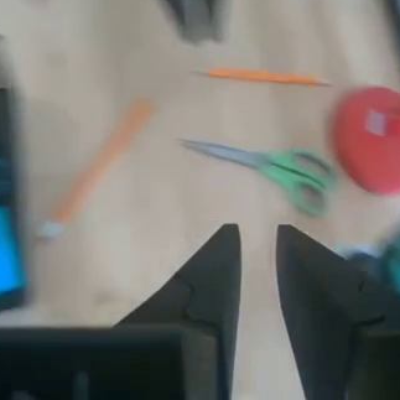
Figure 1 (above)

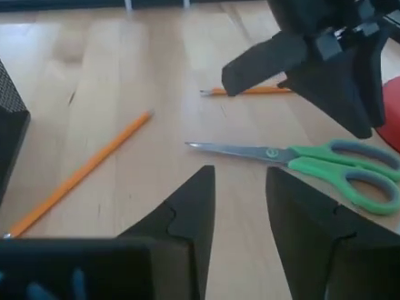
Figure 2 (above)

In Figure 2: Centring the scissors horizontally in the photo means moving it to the left.
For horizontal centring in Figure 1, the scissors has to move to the left.
